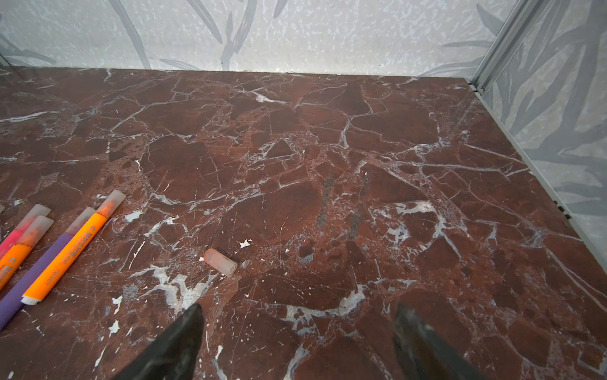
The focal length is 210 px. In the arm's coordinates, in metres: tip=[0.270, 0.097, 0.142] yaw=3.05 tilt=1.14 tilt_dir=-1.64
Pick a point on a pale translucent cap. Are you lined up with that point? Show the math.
Pale translucent cap: pixel (117, 197)
Going straight down, the gripper lands at: (299, 345)
Offset right in the image ≈ -0.239 m
Offset up in the image ≈ 0.156 m
Image right, in the arm's axes = (cos(yaw), sin(yaw)) = (cos(3.05), sin(3.05)) = (-0.996, 0.091)
Image up, in the arm's axes = (-sin(yaw), cos(yaw)) = (-0.091, -0.996)
Move = offset right × image right + offset up × image up = -0.239 × (-0.996, 0.091) + 0.156 × (-0.091, -0.996) = (0.224, -0.177) m
New position = tip + move = (0.270, 0.097) + (0.224, -0.177) = (0.494, -0.080) m
Distance to move = √(0.224² + (-0.177)²) = 0.285 m
Lined up (within 0.02 m)? 0.285 ≥ 0.02, so no
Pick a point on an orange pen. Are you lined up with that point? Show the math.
Orange pen: pixel (93, 223)
Going straight down, the gripper lands at: (299, 345)
Offset right in the image ≈ -0.251 m
Offset up in the image ≈ 0.119 m
Image right, in the arm's axes = (cos(yaw), sin(yaw)) = (cos(3.05), sin(3.05)) = (-0.996, 0.091)
Image up, in the arm's axes = (-sin(yaw), cos(yaw)) = (-0.091, -0.996)
Move = offset right × image right + offset up × image up = -0.251 × (-0.996, 0.091) + 0.119 × (-0.091, -0.996) = (0.239, -0.141) m
New position = tip + move = (0.270, 0.097) + (0.239, -0.141) = (0.509, -0.044) m
Distance to move = √(0.239² + (-0.141)²) = 0.277 m
Lined up (within 0.02 m)? 0.277 ≥ 0.02, so no
